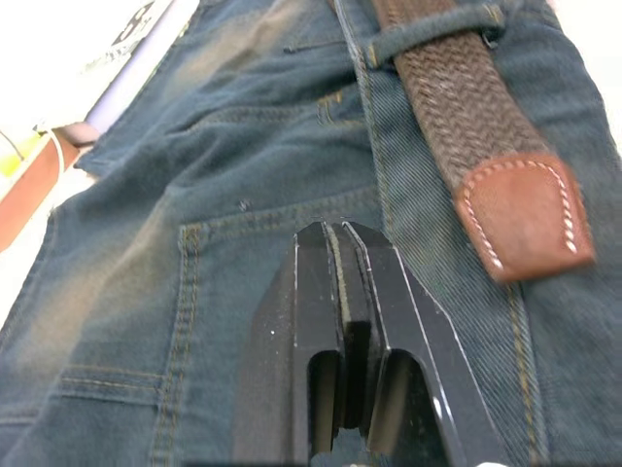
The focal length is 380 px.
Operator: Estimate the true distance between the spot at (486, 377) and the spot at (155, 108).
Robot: 36.2 centimetres
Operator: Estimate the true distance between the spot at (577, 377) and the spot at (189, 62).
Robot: 39.7 centimetres
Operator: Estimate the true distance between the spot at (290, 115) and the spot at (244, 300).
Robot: 10.5 centimetres
